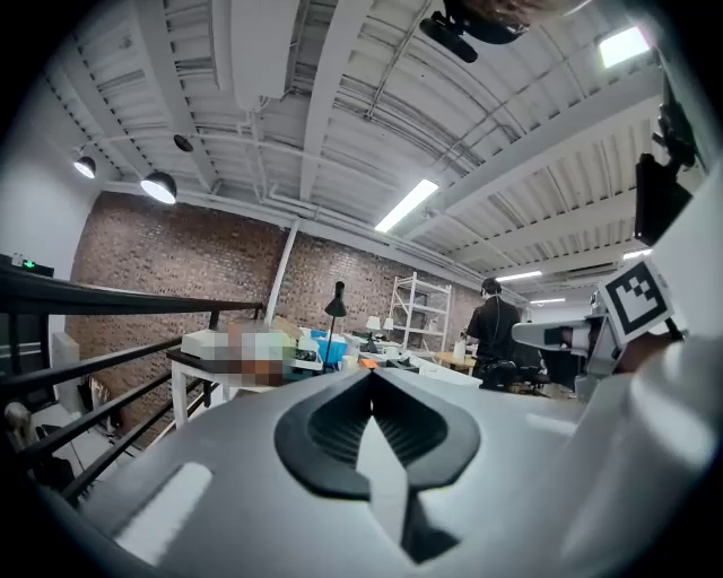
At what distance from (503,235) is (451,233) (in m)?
1.039

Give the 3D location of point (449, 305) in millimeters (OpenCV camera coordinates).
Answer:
(1615, 402, 3112)

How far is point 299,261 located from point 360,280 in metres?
1.156

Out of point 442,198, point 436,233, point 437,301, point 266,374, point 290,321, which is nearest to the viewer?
point 266,374

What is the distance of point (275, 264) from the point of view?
2675mm

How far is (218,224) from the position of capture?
2.347 meters

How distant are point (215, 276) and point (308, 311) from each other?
1690 mm

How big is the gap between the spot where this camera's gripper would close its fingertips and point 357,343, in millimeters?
1117

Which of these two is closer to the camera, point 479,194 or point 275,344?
point 275,344

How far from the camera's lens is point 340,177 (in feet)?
7.405

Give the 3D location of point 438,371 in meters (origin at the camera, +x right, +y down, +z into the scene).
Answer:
(0.564, 0.674, 1.176)

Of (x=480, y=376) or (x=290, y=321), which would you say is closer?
(x=480, y=376)

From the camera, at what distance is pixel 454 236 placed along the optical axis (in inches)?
126.11

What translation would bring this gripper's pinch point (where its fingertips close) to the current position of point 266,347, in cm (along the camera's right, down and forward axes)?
(-44.2, 22.0, 55.1)

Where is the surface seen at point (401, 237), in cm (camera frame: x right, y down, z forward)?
(65.7, -86.2, 302.8)

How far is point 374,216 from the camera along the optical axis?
10.083 ft

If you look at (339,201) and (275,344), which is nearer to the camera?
(275,344)

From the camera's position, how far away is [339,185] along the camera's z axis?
7.936 ft

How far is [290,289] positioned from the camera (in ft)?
8.892

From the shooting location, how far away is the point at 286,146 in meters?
1.699

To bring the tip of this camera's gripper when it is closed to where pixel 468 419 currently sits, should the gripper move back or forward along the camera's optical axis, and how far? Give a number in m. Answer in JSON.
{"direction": "back", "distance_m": 0.055}

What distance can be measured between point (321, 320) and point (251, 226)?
6.750 ft

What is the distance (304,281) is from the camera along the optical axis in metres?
2.814

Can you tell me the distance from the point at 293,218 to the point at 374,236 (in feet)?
4.877

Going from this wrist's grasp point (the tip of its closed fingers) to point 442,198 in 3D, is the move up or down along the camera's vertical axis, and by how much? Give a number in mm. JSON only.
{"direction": "up", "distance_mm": 1272}

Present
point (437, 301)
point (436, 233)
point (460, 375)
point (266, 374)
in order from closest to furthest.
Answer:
point (266, 374)
point (460, 375)
point (436, 233)
point (437, 301)

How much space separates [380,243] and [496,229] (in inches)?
90.06
